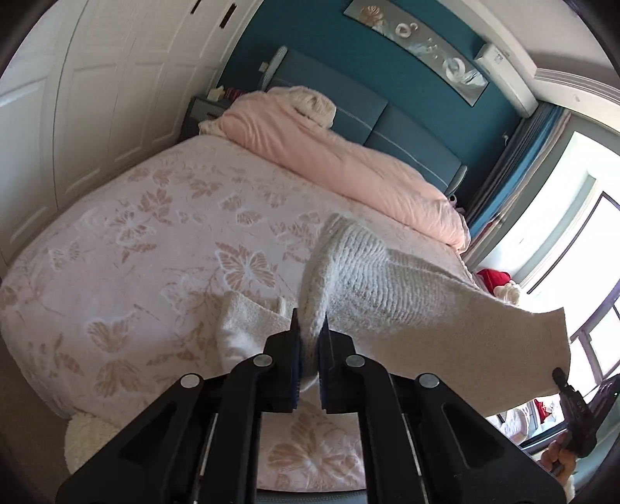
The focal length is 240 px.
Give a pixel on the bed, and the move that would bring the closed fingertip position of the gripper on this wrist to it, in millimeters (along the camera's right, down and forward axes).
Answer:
[136, 240], offset (-325, -56, 231)

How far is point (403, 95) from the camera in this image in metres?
1.596

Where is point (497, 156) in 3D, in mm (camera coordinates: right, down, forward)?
(2023, -1034, 1818)

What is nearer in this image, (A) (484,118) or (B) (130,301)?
(B) (130,301)

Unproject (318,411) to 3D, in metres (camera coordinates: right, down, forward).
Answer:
(0.015, 0.253, 0.318)

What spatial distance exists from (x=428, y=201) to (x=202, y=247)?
1.443 m

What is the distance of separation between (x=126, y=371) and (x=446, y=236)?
5.756 ft

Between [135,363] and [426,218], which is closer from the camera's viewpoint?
[135,363]

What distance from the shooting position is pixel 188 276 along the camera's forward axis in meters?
0.383

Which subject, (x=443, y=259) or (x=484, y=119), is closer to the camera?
(x=443, y=259)

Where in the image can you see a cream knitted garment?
(391,295)

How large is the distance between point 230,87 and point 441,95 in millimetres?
1877

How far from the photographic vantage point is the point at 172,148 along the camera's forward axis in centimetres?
65.7

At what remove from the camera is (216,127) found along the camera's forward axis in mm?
889

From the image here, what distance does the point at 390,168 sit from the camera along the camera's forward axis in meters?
1.403

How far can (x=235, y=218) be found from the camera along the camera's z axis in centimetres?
57.4

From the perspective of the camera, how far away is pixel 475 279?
1.785 meters

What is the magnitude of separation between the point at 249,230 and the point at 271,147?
1.794 feet

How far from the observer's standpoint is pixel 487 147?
178.4 cm

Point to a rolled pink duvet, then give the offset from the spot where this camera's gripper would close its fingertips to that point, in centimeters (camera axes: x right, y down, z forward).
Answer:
(329, 155), offset (9.3, -47.0, 88.6)
